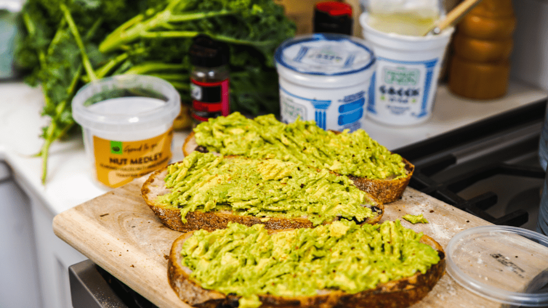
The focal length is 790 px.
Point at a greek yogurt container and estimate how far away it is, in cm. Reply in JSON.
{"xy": [325, 79], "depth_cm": 77.8}
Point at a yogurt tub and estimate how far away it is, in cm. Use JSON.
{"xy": [403, 75], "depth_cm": 85.0}
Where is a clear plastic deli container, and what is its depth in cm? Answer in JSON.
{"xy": [127, 125], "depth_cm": 74.4}
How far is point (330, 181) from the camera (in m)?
0.69
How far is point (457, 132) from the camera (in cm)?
86.5
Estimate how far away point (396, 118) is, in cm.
88.5
